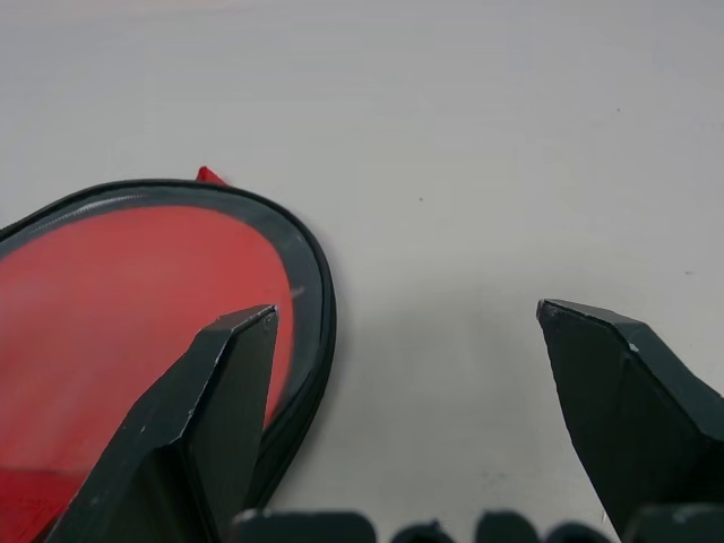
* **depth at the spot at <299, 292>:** 166 millimeters
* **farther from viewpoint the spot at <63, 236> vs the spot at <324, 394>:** The spot at <63, 236>
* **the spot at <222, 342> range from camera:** 74 millimeters
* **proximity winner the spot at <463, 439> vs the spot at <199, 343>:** The spot at <199, 343>
